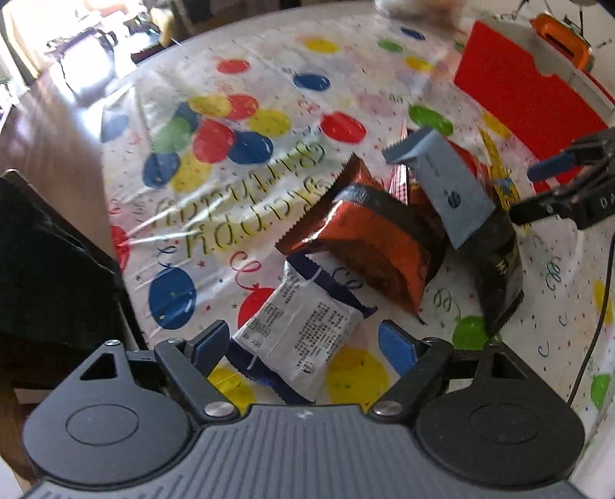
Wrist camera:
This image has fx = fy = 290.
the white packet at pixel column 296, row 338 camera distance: 16.1 centimetres
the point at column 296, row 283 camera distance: 17.2 centimetres
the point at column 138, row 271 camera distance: 19.3 centimetres
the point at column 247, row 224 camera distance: 20.7 centimetres
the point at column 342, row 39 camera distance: 34.0 centimetres
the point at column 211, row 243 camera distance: 20.3 centimetres
